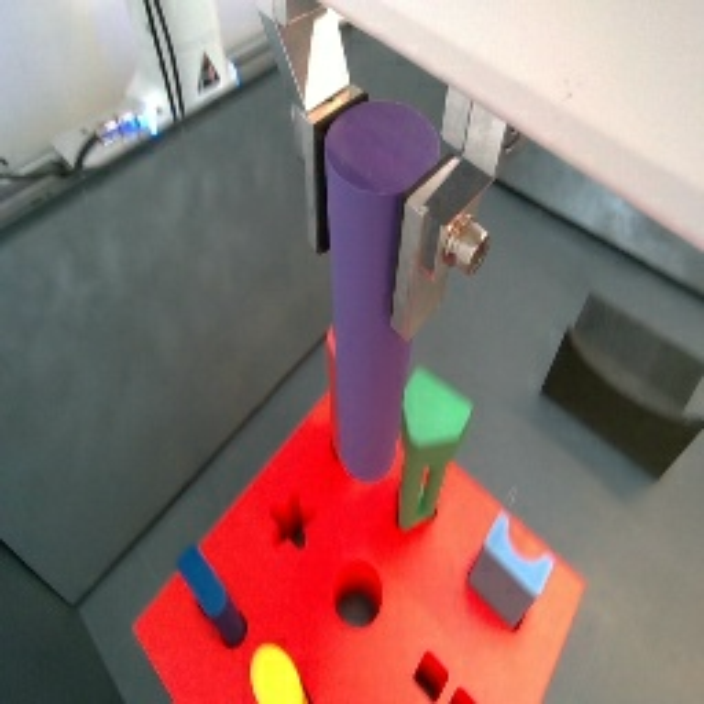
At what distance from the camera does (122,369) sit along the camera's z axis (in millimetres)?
376

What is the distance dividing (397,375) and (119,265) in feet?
0.985

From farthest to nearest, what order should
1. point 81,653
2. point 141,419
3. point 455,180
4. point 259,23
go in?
1. point 259,23
2. point 141,419
3. point 81,653
4. point 455,180

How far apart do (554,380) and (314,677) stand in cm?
31.1

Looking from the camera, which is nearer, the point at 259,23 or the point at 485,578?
the point at 485,578

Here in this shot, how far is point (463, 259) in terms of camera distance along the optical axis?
0.377 ft

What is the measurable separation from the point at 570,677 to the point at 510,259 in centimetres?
36.5

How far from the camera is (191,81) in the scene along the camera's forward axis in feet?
1.852

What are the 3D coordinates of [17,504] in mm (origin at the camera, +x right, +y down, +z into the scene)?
(-253, 87, 331)

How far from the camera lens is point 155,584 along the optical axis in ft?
1.192

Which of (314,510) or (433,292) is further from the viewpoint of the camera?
(314,510)

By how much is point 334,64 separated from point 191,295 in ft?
1.027

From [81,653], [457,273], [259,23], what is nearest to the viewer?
[81,653]

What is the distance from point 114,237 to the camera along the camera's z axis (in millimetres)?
375

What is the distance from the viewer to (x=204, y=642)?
29.5 cm

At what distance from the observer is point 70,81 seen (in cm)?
77.7

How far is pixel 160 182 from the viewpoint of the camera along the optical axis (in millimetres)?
397

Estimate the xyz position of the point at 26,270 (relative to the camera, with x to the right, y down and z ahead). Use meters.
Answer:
(-0.253, -0.050, 0.340)

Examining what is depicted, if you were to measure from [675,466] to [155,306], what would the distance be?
50.5 cm

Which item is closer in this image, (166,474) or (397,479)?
(397,479)

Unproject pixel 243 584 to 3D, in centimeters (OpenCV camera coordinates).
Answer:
(-7.3, 12.6, 31.4)

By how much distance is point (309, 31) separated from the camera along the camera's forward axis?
123mm

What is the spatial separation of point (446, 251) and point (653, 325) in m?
0.509
